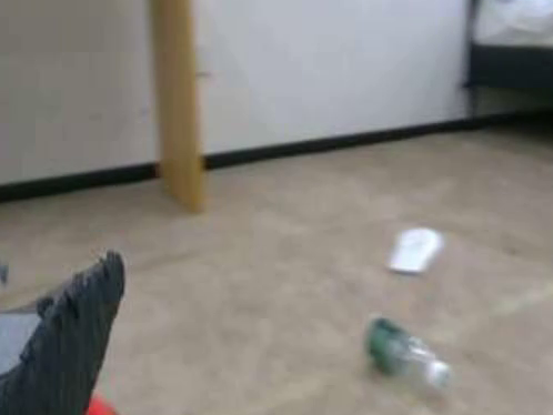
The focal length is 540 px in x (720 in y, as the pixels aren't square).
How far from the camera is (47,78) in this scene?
1.93 meters

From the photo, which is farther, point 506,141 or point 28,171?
point 506,141

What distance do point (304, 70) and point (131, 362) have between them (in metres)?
1.59

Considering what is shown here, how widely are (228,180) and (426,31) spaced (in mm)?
1195

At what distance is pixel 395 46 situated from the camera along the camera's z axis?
256.5 cm

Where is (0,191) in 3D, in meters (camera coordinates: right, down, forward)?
(-0.930, -0.038, 1.891)

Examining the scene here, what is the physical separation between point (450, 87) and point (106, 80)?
1.66 metres

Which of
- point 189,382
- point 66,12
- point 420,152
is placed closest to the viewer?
point 189,382

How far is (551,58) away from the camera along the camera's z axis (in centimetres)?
234.5

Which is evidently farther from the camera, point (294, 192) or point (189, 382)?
point (294, 192)

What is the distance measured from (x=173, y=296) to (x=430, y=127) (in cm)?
188.4

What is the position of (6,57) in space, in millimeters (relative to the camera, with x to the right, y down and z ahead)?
(-883, -365, 1861)

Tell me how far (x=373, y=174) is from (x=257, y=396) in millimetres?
1322

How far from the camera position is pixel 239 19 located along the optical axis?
86.64 inches

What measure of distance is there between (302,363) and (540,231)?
88.7 cm

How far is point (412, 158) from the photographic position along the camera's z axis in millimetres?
2325

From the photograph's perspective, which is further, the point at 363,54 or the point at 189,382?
the point at 363,54

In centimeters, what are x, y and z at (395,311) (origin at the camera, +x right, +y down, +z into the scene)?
(24.5, 15.9, 110.3)

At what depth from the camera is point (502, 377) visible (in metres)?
0.88

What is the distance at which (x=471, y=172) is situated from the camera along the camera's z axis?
6.796 ft

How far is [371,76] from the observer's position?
252.6 cm

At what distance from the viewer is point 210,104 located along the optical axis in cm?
220.3

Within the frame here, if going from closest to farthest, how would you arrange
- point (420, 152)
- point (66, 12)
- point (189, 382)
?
point (189, 382) → point (66, 12) → point (420, 152)
